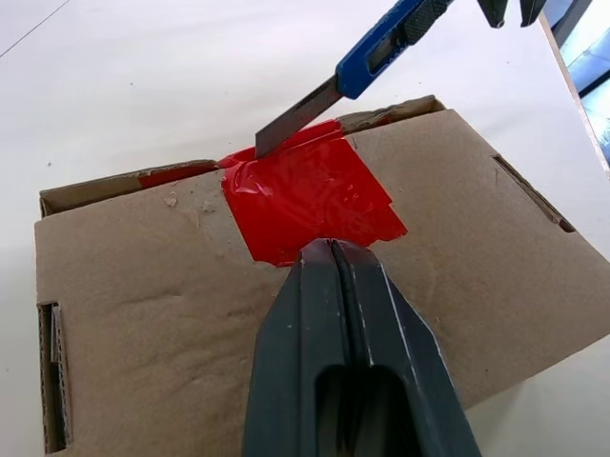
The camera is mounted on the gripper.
Q1. Does point (211, 278) appear closer to the camera than point (30, 51) in this picture? Answer in JSON.
A1. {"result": true}

Q2. In this picture, how far from the camera is point (260, 227)? Answer in centimeters. Answer in JSON.
A2. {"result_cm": 11.1}

Q3. camera to point (565, 231) distance pls
Answer in centimeters. Answer in JSON.
A3. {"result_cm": 11.1}

Q4. How far does the camera sit from point (137, 259)? Answer in centimeters. Answer in JSON.
A4. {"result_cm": 10.1}

